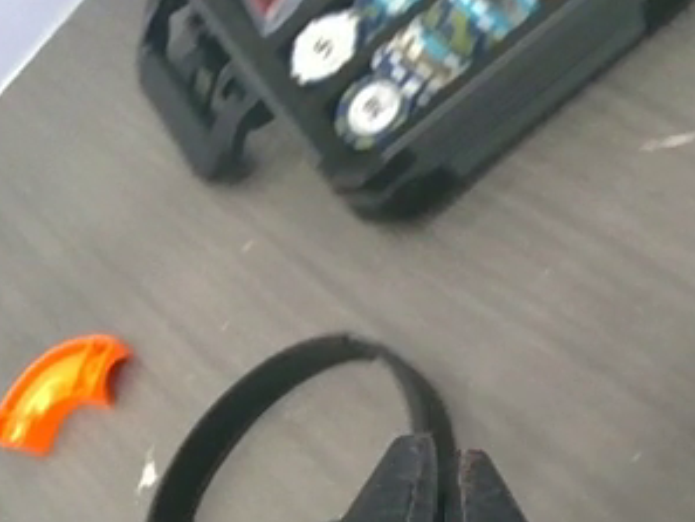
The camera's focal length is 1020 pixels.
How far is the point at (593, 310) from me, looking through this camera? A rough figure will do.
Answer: Along the camera's viewing axis, the point at (593, 310) is 0.42 metres out.
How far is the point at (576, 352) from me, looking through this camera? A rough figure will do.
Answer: Along the camera's viewing axis, the point at (576, 352) is 0.42 metres out.
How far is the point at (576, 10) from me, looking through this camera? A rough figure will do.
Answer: Along the camera's viewing axis, the point at (576, 10) is 0.44 metres out.
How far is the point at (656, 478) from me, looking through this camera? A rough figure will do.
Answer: Along the camera's viewing axis, the point at (656, 478) is 0.38 metres out.
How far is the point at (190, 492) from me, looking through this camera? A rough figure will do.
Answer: Along the camera's viewing axis, the point at (190, 492) is 0.48 metres out.
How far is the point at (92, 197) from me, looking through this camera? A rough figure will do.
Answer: Along the camera's viewing axis, the point at (92, 197) is 0.62 metres out.
